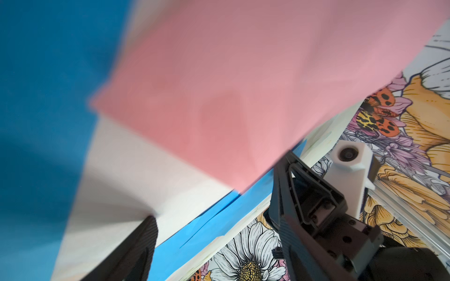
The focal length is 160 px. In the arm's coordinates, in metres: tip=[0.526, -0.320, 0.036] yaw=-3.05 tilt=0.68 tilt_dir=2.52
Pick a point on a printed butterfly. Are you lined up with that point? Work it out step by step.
Printed butterfly: at (374, 116)
Spot straight below the gripper: (199, 184)
Error right in the picture ≈ 0.368 m
Error up in the picture ≈ -0.117 m, ignoring height (the point only appears above the landing spot because of the viewpoint)
Picture right, in the arm's axes = (cos(yaw), sin(yaw)) = (cos(-3.05), sin(-3.05)) = (-0.996, -0.091)
Picture up, in the arm's axes = (-sin(yaw), cos(yaw)) = (0.091, -0.996)
Move = error right · picture right + error up · picture up = 0.368 · (-0.996, -0.091) + (-0.117) · (0.091, -0.996) = (-0.377, 0.083) m
New position = tip + move = (0.526, -0.320) + (-0.377, 0.083) = (0.149, -0.237) m
Distance to move = √((-0.377)² + 0.083²) = 0.386 m
Lined up (within 0.02 m)? 0.386 ≥ 0.02, so no
